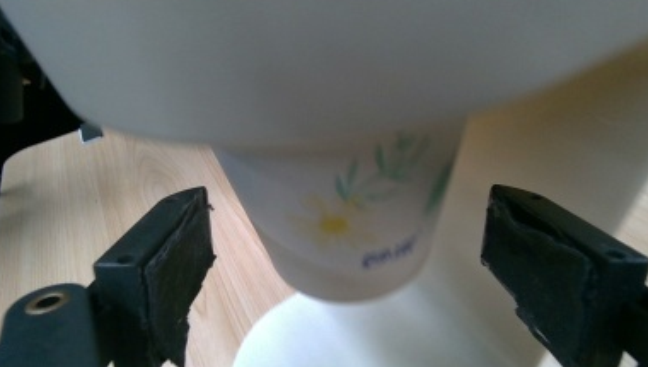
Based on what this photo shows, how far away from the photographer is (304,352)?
0.598 feet

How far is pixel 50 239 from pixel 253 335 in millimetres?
199

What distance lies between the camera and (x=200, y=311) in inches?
8.56

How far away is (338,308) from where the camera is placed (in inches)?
7.83

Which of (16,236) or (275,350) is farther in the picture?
(16,236)

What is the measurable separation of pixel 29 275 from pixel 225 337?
16.2 cm

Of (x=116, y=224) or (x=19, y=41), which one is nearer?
(x=19, y=41)

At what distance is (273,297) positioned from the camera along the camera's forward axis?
0.723 feet

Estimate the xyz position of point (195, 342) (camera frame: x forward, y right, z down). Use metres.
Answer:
(0.203, -0.071, 0.087)

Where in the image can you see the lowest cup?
[338,222]

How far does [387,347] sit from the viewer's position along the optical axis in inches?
7.06

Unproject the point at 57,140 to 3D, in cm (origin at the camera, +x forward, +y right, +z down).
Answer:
(39.9, -29.6, -4.7)

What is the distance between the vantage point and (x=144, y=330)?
63 mm

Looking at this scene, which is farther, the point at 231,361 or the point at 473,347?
the point at 231,361

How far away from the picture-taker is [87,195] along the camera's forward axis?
318 millimetres

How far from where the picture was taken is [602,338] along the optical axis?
0.213 ft

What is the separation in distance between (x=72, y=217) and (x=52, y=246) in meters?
0.030

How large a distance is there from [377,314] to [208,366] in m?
0.092
